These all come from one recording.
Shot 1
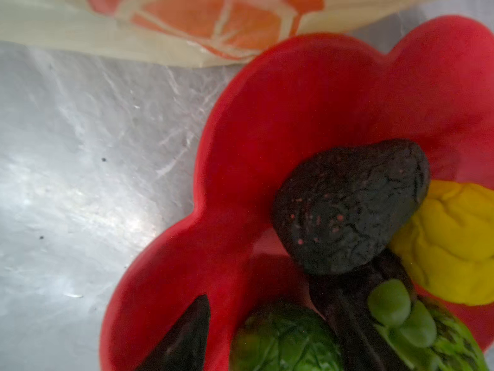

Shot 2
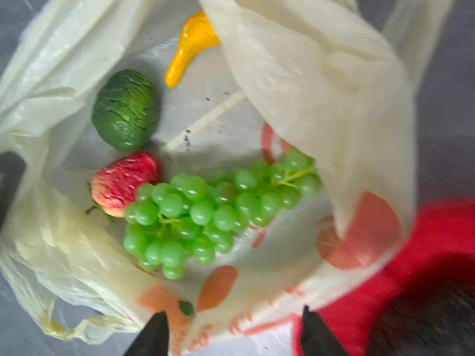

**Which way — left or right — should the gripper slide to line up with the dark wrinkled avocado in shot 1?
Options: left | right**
right

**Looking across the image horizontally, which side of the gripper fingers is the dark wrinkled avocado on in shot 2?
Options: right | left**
left

